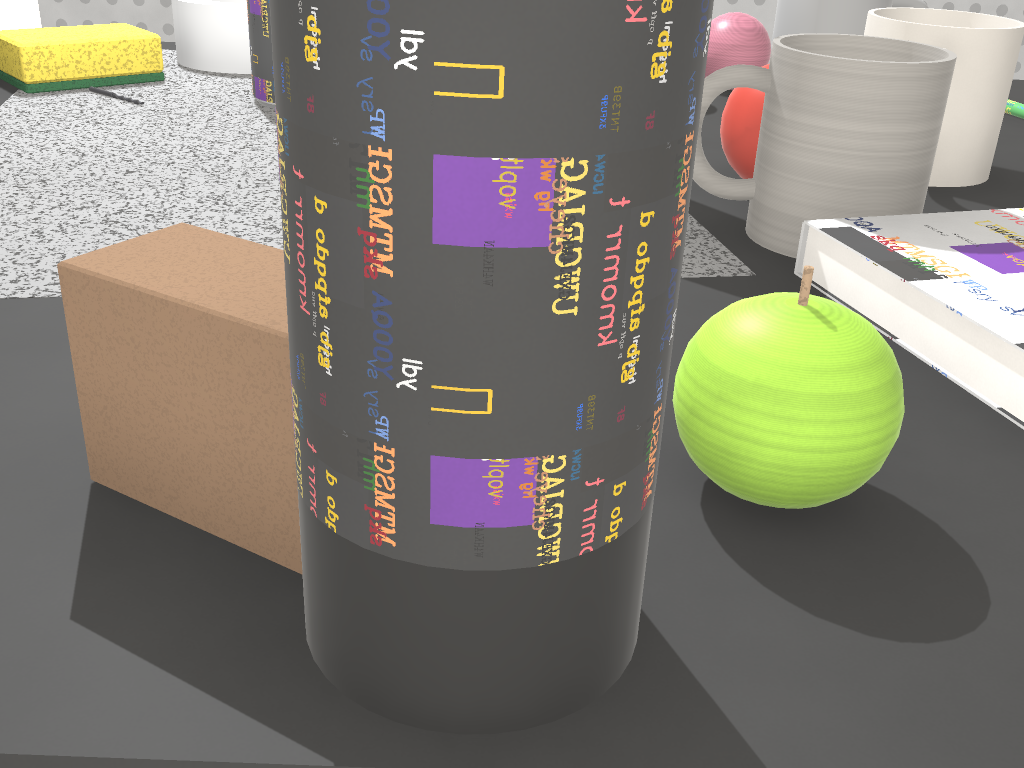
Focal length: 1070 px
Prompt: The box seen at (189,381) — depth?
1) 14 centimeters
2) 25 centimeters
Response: 2

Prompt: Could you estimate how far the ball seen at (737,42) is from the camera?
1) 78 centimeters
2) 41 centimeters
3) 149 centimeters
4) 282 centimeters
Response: 1

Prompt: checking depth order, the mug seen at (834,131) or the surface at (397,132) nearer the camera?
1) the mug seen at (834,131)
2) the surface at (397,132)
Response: 2

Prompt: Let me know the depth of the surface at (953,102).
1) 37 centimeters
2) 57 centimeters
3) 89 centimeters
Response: 2

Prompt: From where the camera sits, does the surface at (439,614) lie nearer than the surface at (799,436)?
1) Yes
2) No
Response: 1

